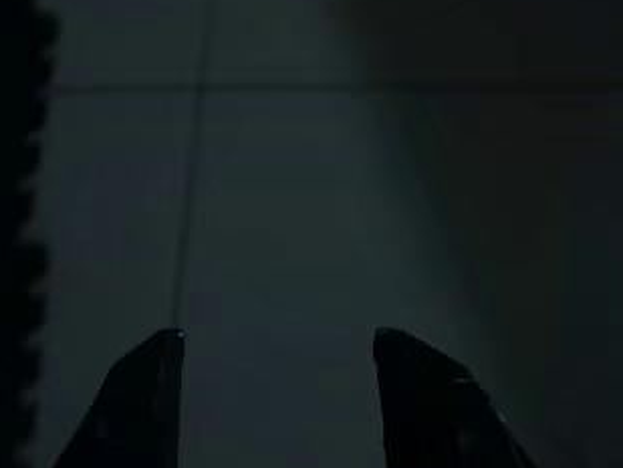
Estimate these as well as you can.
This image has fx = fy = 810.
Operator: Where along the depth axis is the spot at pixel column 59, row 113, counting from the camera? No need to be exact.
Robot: 86 cm.
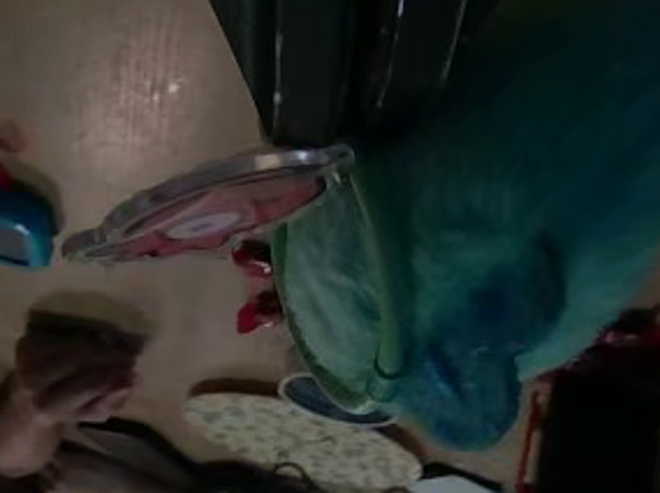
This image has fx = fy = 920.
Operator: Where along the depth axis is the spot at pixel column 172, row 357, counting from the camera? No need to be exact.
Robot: 64 cm.
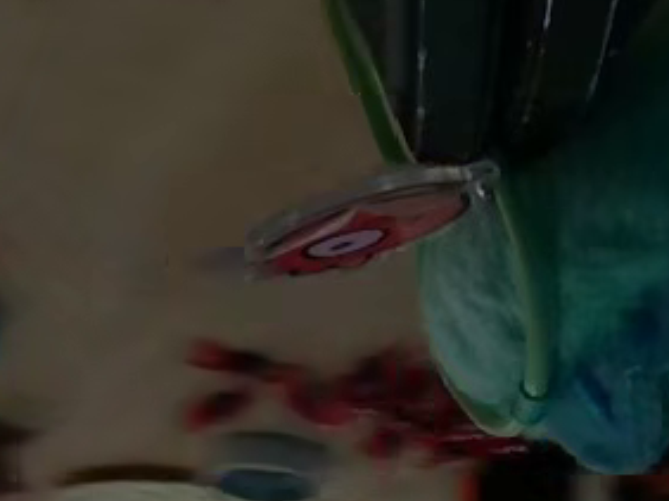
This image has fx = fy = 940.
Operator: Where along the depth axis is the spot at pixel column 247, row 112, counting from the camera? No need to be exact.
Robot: 29 cm.
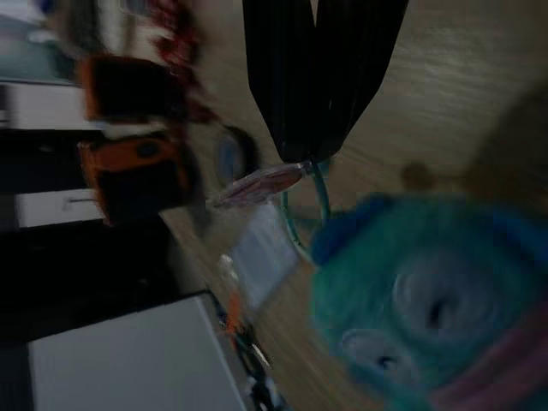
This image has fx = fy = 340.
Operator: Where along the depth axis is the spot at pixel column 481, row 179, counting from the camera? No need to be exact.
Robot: 13 cm.
